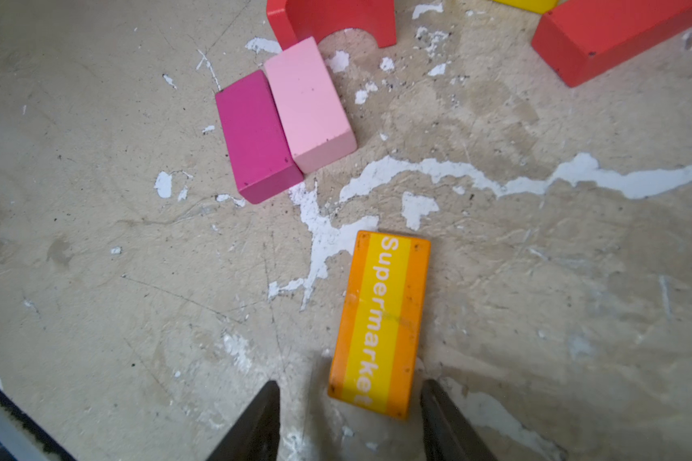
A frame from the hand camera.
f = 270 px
Operator: Verify: width of the orange block > 1 centimetre?
Robot: yep
